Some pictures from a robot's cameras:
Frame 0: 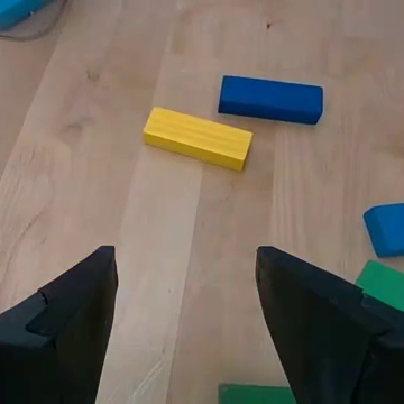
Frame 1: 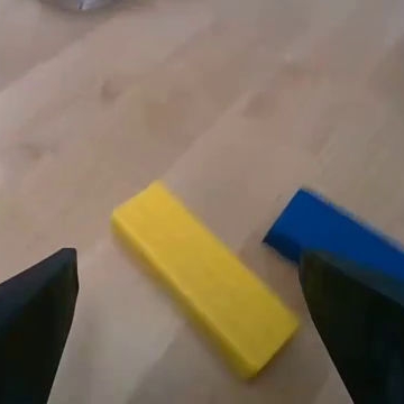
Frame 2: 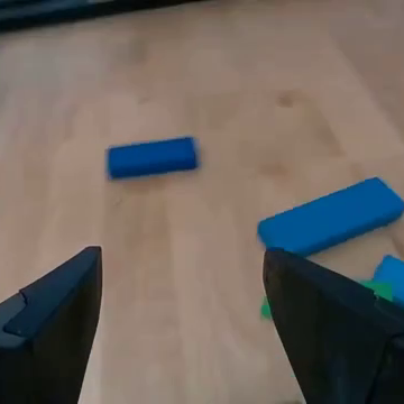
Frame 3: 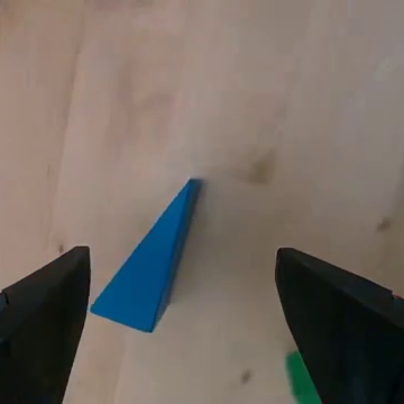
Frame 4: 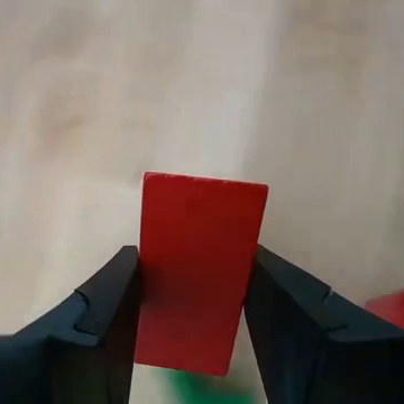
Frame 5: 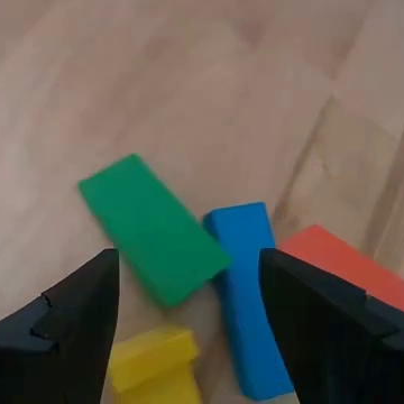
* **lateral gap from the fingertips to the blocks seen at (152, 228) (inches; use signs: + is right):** -0.4
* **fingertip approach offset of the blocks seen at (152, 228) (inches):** 1.3
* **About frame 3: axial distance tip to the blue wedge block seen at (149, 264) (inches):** 1.0
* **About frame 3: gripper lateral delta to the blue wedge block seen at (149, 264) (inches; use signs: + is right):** -0.4
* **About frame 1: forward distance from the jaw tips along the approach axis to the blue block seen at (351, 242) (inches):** 0.9
